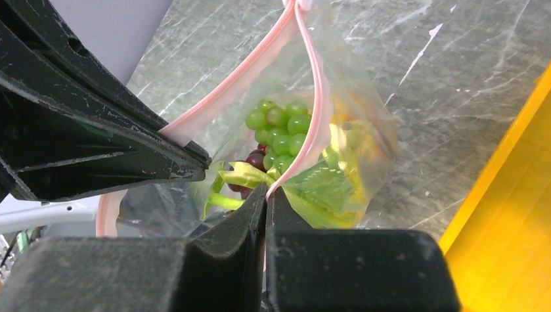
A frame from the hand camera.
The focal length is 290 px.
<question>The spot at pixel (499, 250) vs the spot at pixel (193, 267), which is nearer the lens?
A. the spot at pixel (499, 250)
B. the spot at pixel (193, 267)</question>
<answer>B. the spot at pixel (193, 267)</answer>
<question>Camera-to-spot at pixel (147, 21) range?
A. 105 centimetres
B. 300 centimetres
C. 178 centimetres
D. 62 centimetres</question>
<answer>D. 62 centimetres</answer>
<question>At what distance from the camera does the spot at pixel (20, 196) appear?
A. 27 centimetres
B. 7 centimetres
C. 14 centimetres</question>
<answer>C. 14 centimetres</answer>
